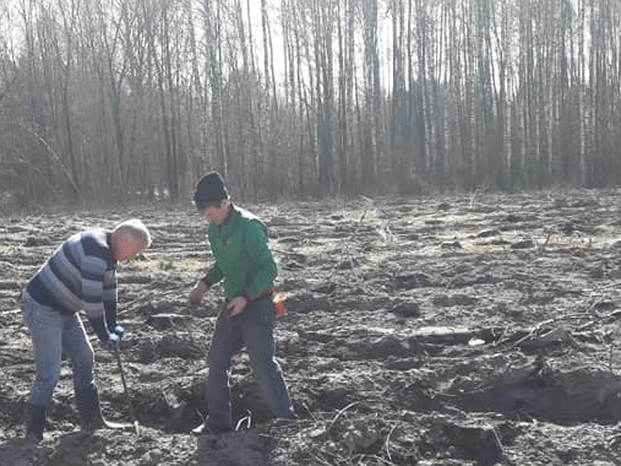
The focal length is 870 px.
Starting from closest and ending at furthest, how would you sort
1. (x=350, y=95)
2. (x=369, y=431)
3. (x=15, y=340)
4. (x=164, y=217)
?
(x=369, y=431), (x=15, y=340), (x=164, y=217), (x=350, y=95)

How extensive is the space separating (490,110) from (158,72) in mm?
11438

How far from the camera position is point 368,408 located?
604 cm

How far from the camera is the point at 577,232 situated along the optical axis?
46.9 feet

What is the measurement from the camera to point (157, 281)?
11.1 m

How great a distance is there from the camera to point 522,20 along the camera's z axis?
32.0 m

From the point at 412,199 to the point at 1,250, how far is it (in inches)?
559

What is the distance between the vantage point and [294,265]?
39.6ft

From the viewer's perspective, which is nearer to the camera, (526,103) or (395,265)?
(395,265)

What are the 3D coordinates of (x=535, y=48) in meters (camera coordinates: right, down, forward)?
(7.83, -6.42, 31.95)

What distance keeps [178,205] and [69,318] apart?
2068cm

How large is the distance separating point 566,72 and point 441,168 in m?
5.43

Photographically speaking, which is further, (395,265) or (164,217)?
(164,217)

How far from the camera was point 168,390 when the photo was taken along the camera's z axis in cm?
657

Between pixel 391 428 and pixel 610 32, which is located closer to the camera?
pixel 391 428

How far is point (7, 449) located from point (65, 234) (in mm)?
11439

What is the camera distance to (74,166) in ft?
98.0

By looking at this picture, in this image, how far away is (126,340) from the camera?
7.98m

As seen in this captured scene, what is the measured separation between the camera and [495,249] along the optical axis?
12.8 meters

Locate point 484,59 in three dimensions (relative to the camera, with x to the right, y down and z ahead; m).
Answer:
(5.96, -5.97, 31.37)

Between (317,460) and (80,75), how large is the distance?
101 feet

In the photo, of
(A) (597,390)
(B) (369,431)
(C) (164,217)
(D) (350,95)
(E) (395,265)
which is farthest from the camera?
(D) (350,95)

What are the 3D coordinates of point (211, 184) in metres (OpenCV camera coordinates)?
(-0.60, -0.29, 5.23)
